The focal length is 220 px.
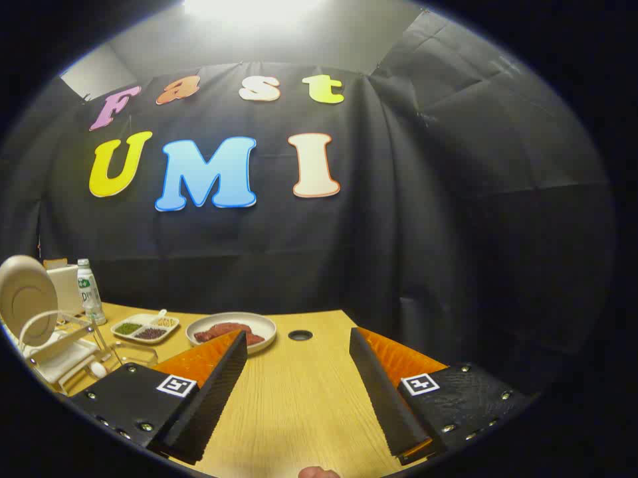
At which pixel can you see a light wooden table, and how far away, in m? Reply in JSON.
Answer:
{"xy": [296, 398], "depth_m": 0.212}

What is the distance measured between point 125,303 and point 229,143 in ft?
2.54

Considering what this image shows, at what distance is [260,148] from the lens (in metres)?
0.69

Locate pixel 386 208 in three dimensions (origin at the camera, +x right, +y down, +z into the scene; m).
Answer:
(0.234, -0.123, 0.724)

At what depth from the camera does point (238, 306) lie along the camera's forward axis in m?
0.64

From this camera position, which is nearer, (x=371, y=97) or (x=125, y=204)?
(x=125, y=204)

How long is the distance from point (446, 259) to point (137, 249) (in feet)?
3.27

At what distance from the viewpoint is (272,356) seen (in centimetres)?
33.7

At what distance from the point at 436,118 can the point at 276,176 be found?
60.6 cm

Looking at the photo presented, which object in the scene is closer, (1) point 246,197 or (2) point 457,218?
(2) point 457,218

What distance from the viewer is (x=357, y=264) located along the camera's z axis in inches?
29.42

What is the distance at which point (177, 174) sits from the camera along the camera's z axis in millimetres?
598

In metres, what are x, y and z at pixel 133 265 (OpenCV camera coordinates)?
(-0.629, 0.096, 0.540)

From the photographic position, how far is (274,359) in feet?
1.08

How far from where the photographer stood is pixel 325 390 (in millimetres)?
234

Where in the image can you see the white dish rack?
(57,355)

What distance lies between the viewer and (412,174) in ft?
2.16

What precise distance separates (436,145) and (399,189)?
0.23 meters

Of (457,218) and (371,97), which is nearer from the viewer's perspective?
(457,218)
